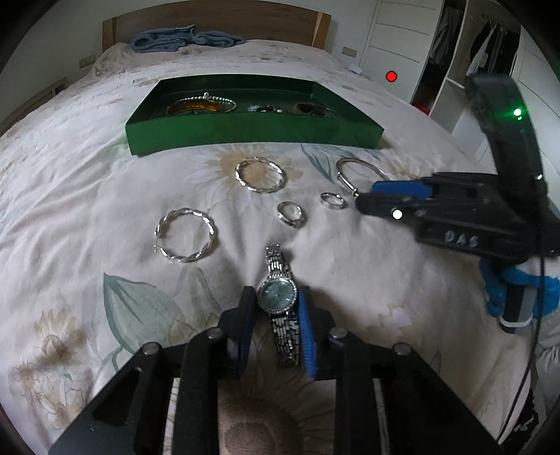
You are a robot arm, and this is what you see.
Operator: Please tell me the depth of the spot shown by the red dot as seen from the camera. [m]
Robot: 1.302 meters
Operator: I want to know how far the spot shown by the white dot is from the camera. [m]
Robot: 0.136 meters
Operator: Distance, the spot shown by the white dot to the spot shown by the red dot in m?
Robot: 2.023 meters
